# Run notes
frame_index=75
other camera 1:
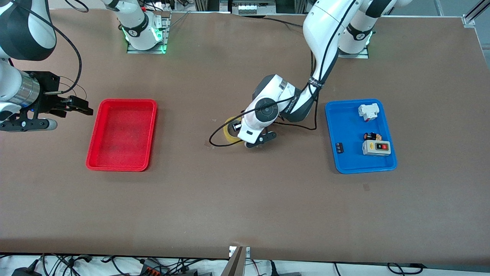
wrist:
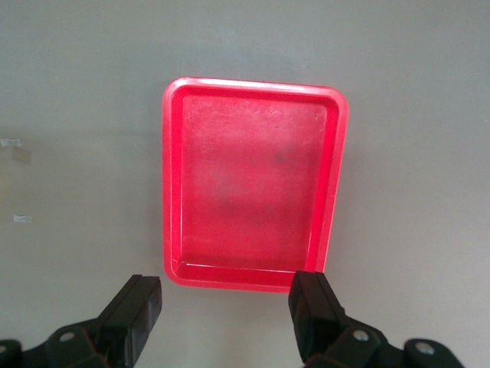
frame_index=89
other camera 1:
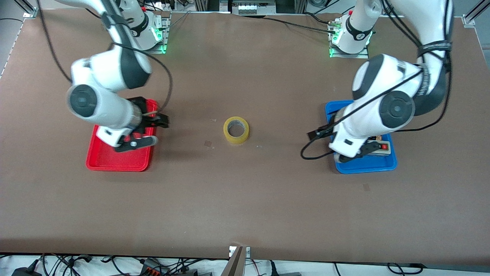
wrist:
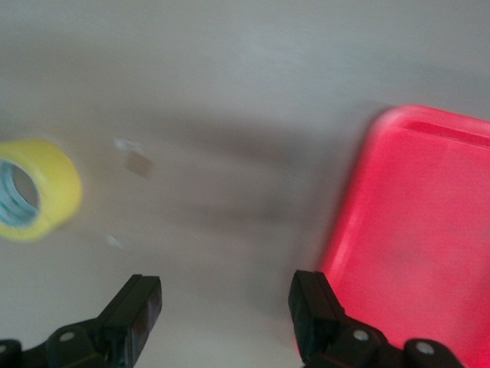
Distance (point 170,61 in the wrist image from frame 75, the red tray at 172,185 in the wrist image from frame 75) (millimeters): 182
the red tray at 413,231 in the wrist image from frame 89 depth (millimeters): 338
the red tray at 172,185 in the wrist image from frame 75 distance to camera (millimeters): 458
